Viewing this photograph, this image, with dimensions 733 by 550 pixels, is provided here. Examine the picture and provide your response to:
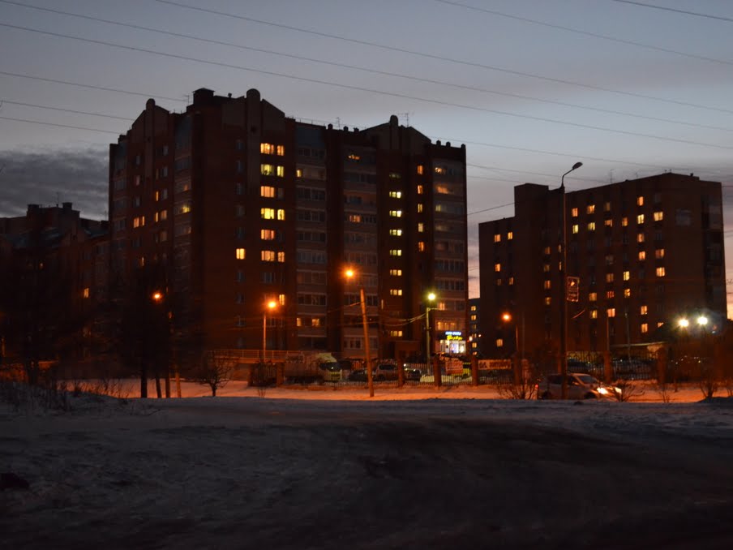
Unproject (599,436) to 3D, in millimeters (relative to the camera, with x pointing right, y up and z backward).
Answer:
(4577, -3161, -16918)

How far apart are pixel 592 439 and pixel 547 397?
72.7ft

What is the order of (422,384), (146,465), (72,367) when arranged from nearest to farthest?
(146,465) → (422,384) → (72,367)

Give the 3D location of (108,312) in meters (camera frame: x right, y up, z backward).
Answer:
(-15.55, -2.27, -52.21)

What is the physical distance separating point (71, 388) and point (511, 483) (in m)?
16.0

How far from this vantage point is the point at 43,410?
58.0 feet

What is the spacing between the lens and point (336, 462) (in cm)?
1279

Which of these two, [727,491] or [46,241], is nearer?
[727,491]

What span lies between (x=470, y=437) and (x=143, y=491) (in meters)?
7.47

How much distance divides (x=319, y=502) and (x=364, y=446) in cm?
438

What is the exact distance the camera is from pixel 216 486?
1081cm

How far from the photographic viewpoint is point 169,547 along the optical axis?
8.08 m

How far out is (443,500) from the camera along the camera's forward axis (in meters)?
10.4

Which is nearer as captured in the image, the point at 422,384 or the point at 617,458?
the point at 617,458

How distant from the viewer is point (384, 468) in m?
12.5

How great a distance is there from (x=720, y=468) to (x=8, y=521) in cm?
999

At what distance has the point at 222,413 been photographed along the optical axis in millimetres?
20634

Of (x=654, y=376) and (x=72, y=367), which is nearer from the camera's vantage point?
(x=654, y=376)

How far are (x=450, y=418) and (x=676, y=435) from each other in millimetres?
5830

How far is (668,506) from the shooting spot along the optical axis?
1015cm

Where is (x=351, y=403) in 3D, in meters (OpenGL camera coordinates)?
(-0.52, -4.47, -30.05)

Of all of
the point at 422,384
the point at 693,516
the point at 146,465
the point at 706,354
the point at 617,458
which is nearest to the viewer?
the point at 693,516

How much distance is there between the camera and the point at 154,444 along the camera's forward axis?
12.8 metres
